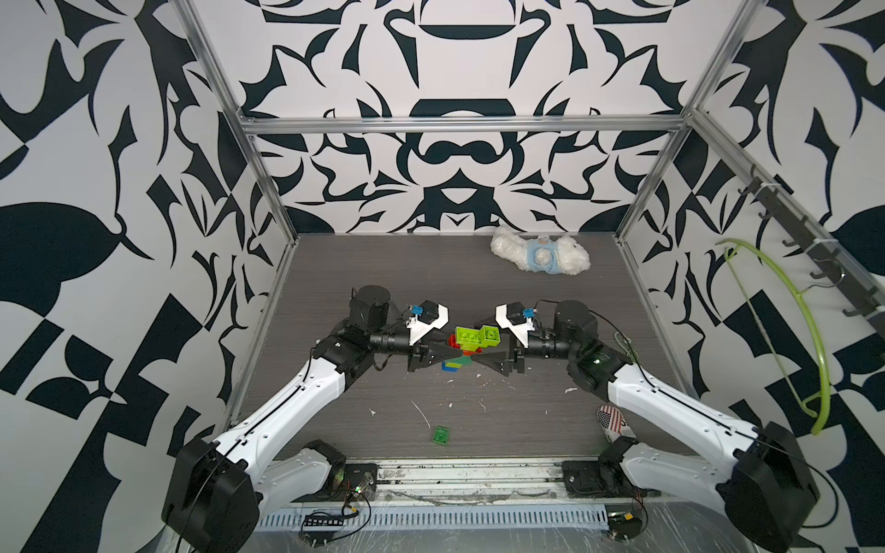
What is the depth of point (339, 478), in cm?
67.1
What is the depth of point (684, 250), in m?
0.975
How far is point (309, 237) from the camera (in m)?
1.251
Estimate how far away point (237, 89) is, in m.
0.885
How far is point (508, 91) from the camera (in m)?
0.893
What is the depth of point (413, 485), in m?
0.762
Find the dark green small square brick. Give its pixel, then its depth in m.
(441, 434), 0.802 m
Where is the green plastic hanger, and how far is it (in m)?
(729, 252), 0.800 m
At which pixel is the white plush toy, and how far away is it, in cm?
(542, 254), 101.2 cm
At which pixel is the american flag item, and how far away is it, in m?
(611, 421), 0.810 m
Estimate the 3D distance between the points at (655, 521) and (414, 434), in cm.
52.8
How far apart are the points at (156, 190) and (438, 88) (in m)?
0.659
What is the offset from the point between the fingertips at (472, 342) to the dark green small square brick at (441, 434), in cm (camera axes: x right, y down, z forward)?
-6.3, 23.4, 10.9
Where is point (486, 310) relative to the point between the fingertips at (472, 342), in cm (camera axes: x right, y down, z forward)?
1.8, -7.2, -7.0
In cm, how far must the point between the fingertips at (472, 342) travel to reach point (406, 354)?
13.4
